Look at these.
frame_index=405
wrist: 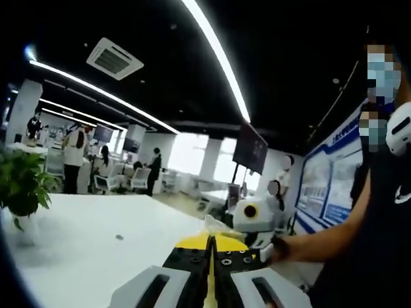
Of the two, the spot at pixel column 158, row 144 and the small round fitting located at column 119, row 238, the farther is the spot at pixel column 158, row 144.
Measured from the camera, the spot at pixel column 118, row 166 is 236 cm away.
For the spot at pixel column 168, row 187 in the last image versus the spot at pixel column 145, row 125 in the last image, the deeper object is the spot at pixel column 145, row 125 in the last image.
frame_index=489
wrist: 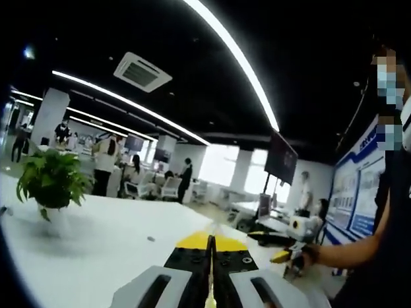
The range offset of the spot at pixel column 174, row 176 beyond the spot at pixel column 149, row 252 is 267 cm.
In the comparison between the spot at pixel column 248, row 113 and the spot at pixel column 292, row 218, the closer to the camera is the spot at pixel column 292, row 218.
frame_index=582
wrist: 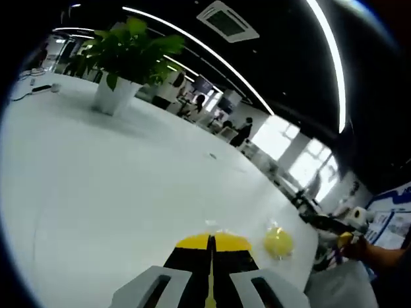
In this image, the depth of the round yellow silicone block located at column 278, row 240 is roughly 23 cm.
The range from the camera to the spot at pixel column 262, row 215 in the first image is 22 cm.
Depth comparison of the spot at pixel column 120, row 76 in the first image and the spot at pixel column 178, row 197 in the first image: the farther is the spot at pixel column 178, row 197 in the first image.
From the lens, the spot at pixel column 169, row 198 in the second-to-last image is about 325 cm away.
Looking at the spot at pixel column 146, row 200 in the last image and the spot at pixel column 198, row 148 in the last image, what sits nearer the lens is the spot at pixel column 146, row 200 in the last image.
